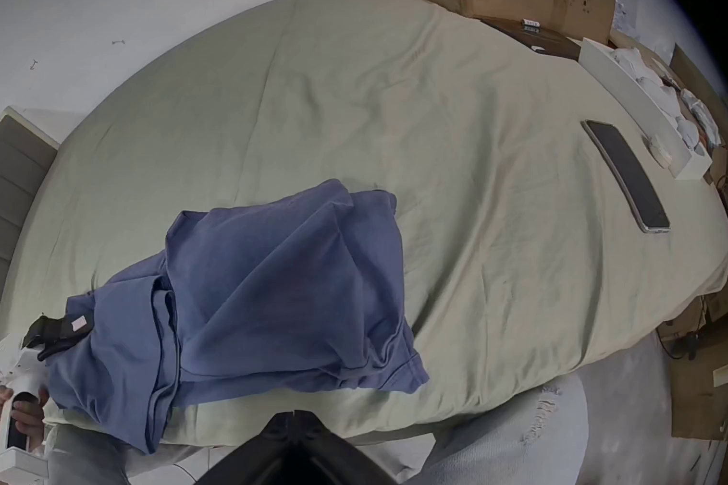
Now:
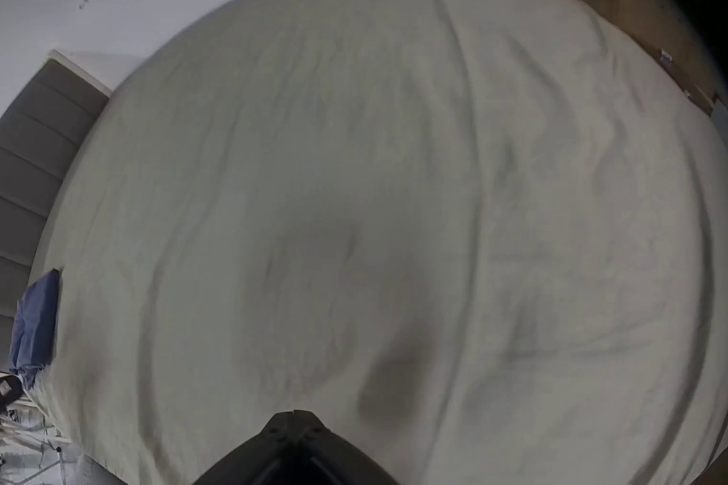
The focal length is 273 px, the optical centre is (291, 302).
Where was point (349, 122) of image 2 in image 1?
[186, 173]
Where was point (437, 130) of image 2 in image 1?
[227, 167]
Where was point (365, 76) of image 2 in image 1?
[203, 138]
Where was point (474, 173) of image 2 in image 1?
[238, 187]
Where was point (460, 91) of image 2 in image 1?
[249, 135]
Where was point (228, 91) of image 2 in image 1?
[134, 156]
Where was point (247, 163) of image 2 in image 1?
[138, 206]
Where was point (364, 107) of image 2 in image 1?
[195, 162]
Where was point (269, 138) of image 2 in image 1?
[149, 189]
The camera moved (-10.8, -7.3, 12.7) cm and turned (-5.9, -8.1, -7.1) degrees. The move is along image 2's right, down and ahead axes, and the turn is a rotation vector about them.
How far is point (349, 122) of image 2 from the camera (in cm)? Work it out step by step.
Same point in image 1: (186, 173)
Lens distortion: too large to triangulate
Estimated depth ≈ 16.8 cm
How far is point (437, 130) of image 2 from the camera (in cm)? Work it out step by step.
Same point in image 1: (227, 167)
Lens distortion: too large to triangulate
Estimated depth ≈ 13.8 cm
